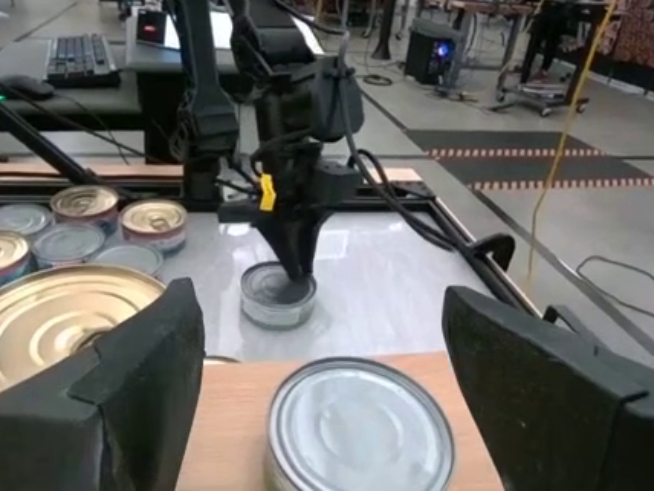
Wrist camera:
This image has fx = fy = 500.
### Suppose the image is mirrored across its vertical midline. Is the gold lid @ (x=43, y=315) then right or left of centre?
Right.

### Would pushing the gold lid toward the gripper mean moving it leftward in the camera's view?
No.

